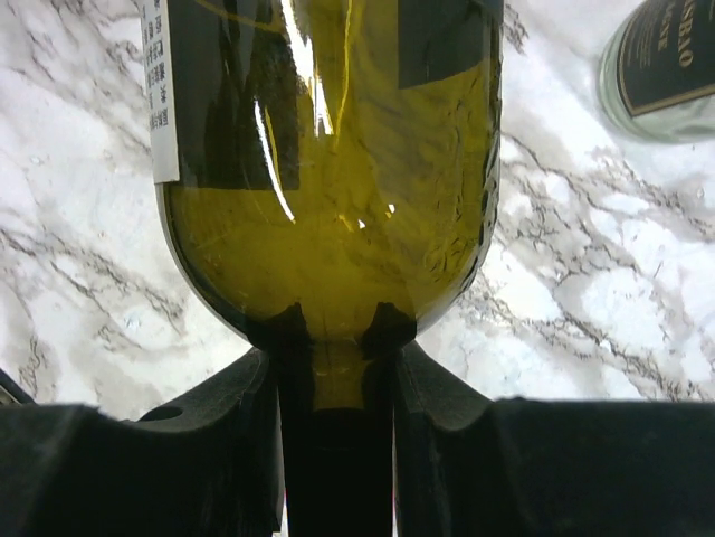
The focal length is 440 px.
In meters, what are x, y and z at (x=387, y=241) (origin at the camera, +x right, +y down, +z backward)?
(0.004, -0.005, -0.072)

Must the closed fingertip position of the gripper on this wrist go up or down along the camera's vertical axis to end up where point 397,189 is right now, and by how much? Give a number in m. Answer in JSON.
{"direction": "up", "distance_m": 0.032}

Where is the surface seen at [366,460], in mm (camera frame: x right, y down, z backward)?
(1, 40, -93)

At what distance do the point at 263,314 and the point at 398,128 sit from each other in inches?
1.54

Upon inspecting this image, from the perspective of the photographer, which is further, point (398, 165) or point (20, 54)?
point (20, 54)

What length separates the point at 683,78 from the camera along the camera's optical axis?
18.8cm

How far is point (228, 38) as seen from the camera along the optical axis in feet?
0.21

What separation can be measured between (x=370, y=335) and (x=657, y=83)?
0.21 meters

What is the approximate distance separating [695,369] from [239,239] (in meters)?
0.33

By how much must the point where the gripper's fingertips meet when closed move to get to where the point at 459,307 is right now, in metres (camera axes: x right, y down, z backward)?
(0.068, 0.003, -0.129)

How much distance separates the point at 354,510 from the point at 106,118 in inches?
10.37

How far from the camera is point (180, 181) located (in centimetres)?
7.5

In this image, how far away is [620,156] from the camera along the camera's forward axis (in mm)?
264

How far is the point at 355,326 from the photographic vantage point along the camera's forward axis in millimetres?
77

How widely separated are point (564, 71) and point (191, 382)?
0.985ft

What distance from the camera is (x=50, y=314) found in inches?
10.87

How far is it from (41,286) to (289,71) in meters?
0.29

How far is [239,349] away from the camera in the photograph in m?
0.28

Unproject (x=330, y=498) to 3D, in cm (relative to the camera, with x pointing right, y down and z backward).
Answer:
(-0.7, 4.9, -9.5)

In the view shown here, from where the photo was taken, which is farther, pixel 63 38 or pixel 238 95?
pixel 63 38

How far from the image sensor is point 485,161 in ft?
0.26

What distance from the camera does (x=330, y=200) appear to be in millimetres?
68

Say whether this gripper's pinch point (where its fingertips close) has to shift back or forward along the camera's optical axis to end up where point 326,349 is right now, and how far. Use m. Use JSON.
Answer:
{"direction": "back", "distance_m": 0.068}

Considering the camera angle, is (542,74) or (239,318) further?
(542,74)

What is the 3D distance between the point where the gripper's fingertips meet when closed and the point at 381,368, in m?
0.06
